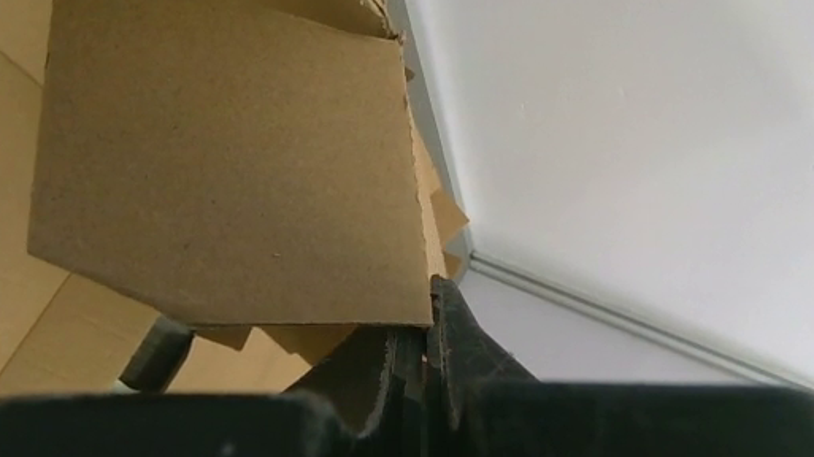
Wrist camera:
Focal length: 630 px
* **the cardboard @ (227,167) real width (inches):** 2.6
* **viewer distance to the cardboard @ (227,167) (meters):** 0.110
